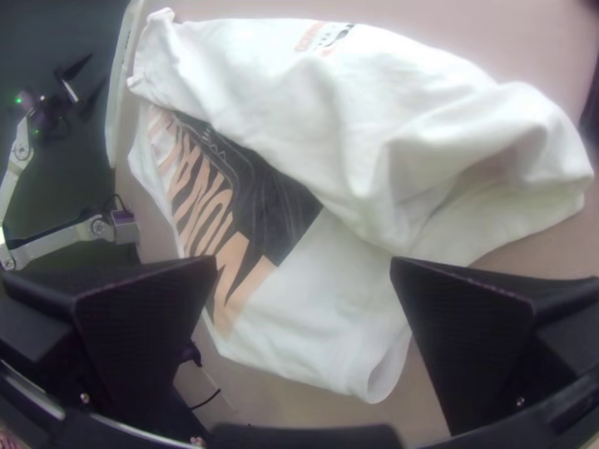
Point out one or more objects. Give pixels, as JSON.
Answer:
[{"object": "shirt", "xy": [373, 140]}]

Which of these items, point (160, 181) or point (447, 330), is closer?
point (447, 330)

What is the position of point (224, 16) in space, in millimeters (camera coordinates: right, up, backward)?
(-90, 236, -256)

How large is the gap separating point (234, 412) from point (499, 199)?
533 mm

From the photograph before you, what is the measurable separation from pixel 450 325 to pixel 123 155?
79.7 cm

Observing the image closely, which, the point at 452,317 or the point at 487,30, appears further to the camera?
the point at 487,30

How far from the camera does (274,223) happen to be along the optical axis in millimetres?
240

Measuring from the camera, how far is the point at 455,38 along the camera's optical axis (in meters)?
0.12

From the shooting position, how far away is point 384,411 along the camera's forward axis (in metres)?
0.20

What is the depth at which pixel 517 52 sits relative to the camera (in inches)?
3.82

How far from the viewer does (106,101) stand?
985 mm

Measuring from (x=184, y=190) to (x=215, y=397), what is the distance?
41.9 centimetres

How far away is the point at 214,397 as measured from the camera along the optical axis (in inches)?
19.29

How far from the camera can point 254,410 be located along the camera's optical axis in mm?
371

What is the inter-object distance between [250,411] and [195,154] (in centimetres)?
39.5

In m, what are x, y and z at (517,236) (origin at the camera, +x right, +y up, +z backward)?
(0.114, -0.010, -0.119)

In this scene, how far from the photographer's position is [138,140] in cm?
48.8

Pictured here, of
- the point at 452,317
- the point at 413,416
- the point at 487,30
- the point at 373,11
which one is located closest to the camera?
the point at 452,317
